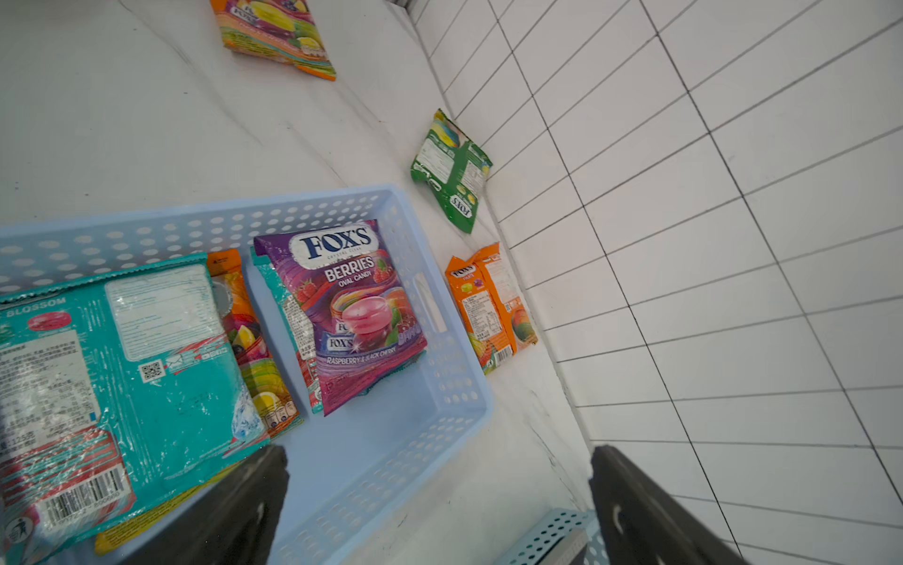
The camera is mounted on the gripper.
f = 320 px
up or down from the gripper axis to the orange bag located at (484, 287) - down
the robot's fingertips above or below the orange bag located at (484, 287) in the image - below
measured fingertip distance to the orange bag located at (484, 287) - 38 cm
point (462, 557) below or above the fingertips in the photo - below
